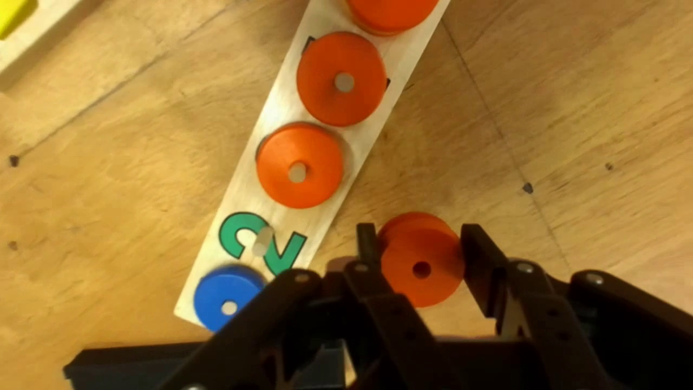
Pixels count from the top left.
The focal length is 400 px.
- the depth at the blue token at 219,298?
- The camera sees the blue token at 219,298 at a depth of 7.8 inches.
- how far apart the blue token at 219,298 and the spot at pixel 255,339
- In the real scene, the blue token at 219,298 and the spot at pixel 255,339 are separated by 4.5 inches, point to point.
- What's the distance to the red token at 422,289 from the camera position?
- The red token at 422,289 sits 6.3 inches from the camera.
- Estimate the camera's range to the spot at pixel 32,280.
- The image puts the spot at pixel 32,280 at a depth of 8.6 inches.
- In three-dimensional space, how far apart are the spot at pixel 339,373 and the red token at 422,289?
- The Euclidean distance from the spot at pixel 339,373 to the red token at 422,289 measures 3.7 inches.
